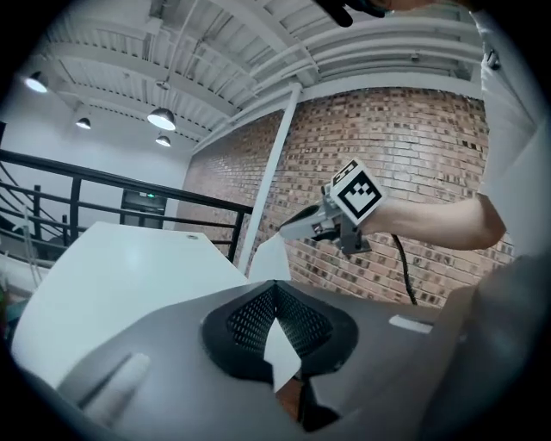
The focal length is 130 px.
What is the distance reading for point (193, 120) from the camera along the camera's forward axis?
10.153 feet

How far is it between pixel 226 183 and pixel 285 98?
1576 mm

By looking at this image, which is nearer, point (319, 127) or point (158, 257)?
point (158, 257)

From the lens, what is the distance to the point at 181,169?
4.548 m

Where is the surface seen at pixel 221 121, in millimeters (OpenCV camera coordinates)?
(-1520, -2763, 3050)

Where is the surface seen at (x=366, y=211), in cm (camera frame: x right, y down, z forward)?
(13.1, -0.9, 16.4)

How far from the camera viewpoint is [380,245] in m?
0.676

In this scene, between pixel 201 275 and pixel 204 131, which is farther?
pixel 204 131

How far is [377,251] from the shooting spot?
68.0cm

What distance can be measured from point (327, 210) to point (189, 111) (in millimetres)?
4602

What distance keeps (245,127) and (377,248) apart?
8.416 feet

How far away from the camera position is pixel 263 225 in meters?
1.344

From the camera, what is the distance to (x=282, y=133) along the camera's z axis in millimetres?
1151

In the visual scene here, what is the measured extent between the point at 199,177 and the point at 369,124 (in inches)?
151.66

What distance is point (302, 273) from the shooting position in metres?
0.991

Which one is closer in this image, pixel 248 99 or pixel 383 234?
pixel 383 234

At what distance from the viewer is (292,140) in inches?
49.86
